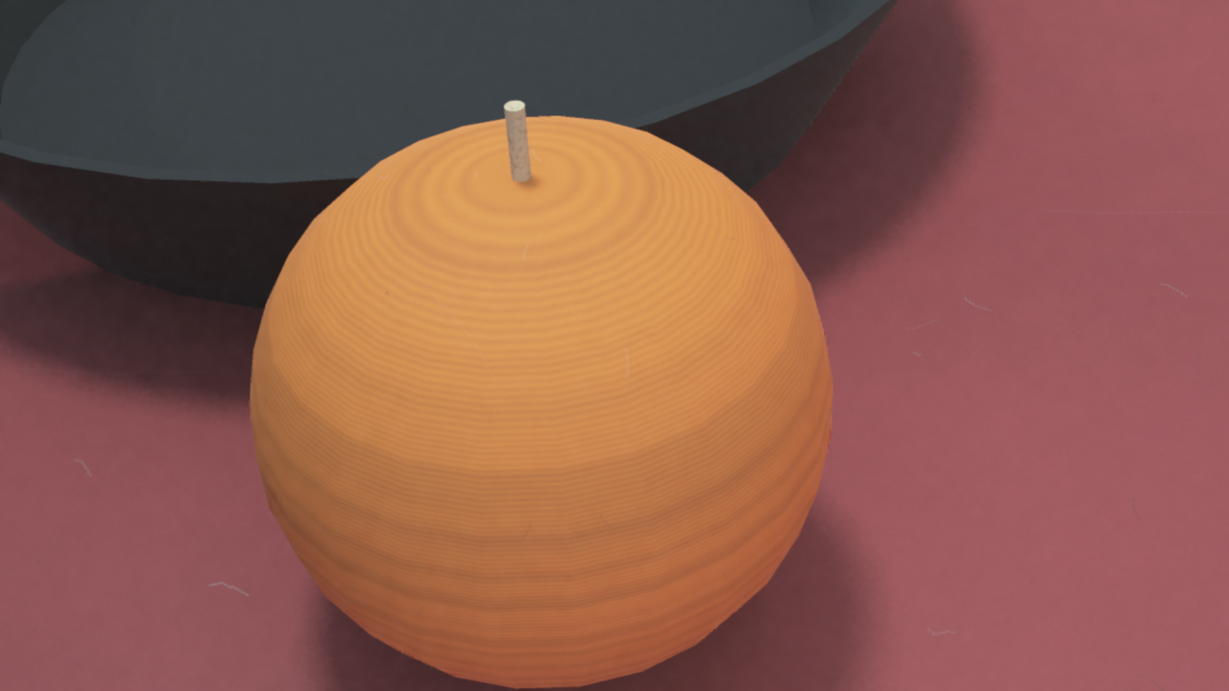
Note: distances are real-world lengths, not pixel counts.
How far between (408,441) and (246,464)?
0.301 feet

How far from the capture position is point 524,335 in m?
0.186

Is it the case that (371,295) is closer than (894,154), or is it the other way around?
(371,295)

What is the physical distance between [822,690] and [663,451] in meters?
0.059

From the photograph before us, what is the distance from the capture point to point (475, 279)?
0.190m

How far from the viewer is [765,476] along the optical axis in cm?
19.8

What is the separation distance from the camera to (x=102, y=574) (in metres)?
0.253

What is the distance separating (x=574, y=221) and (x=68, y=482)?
0.394ft

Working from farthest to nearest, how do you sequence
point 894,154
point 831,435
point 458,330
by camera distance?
point 894,154, point 831,435, point 458,330

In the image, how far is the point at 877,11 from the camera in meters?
0.289

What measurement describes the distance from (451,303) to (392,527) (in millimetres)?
28

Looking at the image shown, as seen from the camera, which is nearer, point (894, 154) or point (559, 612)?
point (559, 612)

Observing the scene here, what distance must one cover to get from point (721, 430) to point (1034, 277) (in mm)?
128

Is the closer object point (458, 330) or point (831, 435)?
point (458, 330)

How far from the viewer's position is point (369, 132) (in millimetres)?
342

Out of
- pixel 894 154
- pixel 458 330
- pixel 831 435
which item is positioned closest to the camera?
pixel 458 330

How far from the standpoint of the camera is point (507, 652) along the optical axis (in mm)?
199

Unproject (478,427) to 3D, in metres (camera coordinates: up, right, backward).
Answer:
(-0.009, -0.016, -0.185)

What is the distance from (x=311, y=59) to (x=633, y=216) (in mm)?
192

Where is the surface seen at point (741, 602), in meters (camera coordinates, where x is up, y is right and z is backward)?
(-0.034, 0.017, -0.212)

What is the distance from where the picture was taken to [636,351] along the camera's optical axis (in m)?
0.188

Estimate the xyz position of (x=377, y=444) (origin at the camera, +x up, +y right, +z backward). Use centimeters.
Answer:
(-1.2, -2.8, -19.0)

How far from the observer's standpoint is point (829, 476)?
0.262 meters
